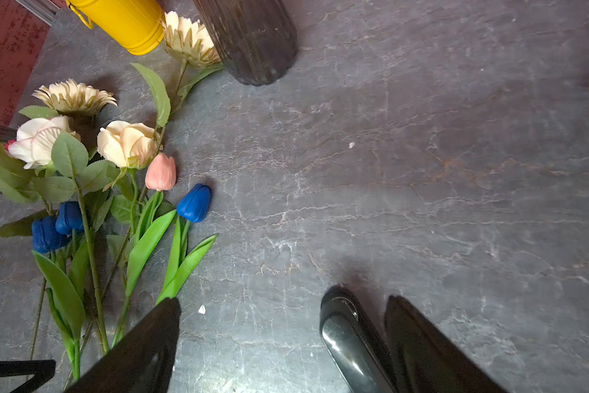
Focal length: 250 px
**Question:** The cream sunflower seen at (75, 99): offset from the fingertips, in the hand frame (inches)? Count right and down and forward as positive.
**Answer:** -12.2, -0.3, 12.5

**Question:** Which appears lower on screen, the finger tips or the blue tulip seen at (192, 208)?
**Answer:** the finger tips

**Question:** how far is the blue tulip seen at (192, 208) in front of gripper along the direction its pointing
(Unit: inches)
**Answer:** 7.0

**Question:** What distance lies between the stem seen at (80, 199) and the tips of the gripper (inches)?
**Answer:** 14.4

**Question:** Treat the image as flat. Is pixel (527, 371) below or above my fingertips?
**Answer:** below

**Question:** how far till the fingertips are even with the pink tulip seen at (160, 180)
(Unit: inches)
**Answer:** 8.5

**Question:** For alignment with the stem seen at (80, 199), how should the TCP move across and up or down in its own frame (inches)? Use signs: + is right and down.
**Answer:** -10.7, 3.9

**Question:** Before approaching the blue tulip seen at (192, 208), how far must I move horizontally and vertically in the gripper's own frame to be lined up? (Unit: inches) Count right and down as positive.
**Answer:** -4.0, 3.1

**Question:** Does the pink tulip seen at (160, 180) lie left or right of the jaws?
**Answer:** left

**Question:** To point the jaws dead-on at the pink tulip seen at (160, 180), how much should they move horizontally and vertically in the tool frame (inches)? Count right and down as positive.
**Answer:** -6.0, 2.6

